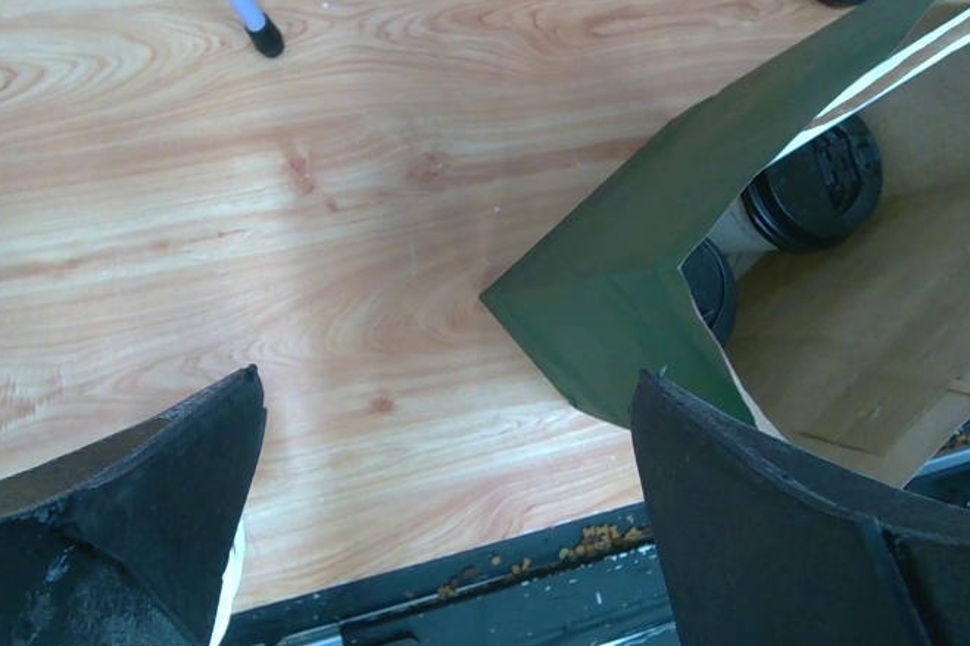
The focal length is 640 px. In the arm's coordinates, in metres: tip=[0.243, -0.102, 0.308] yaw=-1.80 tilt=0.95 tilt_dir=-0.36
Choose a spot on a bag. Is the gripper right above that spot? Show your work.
Bag: pixel (903, 317)
Where the gripper would land: (367, 354)
Offset right in the picture ≈ 0.217 m
Offset up in the picture ≈ 0.024 m
Picture right, in the arm's axes = (cos(yaw), sin(yaw)) = (cos(-1.80), sin(-1.80)) = (-0.227, -0.974)
Picture up, in the arm's axes = (-sin(yaw), cos(yaw)) = (0.974, -0.227)
Move = offset right * picture right + offset up * picture up = 0.217 * (-0.227, -0.974) + 0.024 * (0.974, -0.227) = (-0.026, -0.217) m
New position = tip + move = (0.243, -0.102) + (-0.026, -0.217) = (0.217, -0.319) m
Distance to move = sqrt((-0.026)^2 + (-0.217)^2) = 0.219 m
Lined up (within 0.02 m)? 0.219 >= 0.02, so no
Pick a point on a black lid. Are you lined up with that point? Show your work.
Black lid: pixel (708, 272)
Where the gripper would land: (367, 354)
Offset right in the picture ≈ 0.175 m
Offset up in the picture ≈ 0.049 m
Picture right, in the arm's axes = (cos(yaw), sin(yaw)) = (cos(-1.80), sin(-1.80)) = (-0.227, -0.974)
Picture up, in the arm's axes = (-sin(yaw), cos(yaw)) = (0.974, -0.227)
Move = offset right * picture right + offset up * picture up = 0.175 * (-0.227, -0.974) + 0.049 * (0.974, -0.227) = (0.008, -0.182) m
New position = tip + move = (0.243, -0.102) + (0.008, -0.182) = (0.251, -0.284) m
Distance to move = sqrt(0.008^2 + (-0.182)^2) = 0.182 m
Lined up (within 0.02 m)? 0.182 >= 0.02, so no
